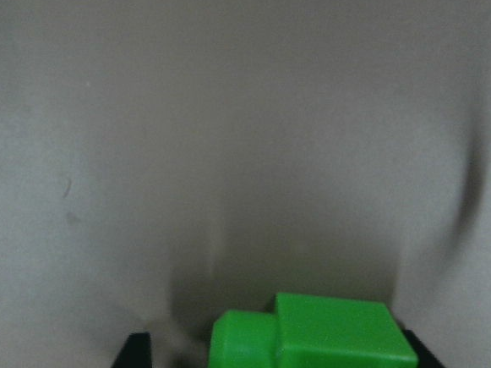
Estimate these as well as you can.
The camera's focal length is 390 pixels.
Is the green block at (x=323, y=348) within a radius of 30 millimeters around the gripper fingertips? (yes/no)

No

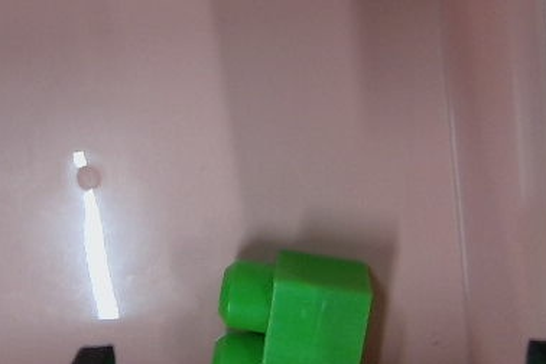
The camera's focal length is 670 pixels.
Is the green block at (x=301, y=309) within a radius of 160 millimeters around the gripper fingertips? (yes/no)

Yes

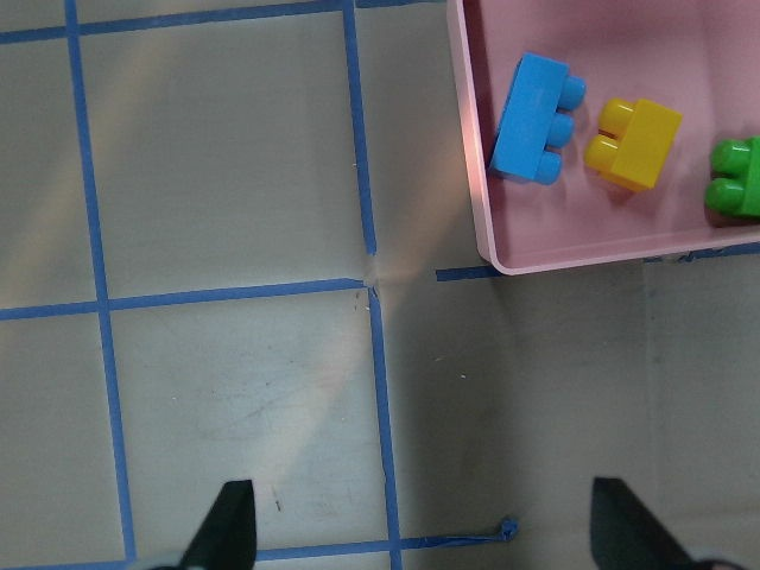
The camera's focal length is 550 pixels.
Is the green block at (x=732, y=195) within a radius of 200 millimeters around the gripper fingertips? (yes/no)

No

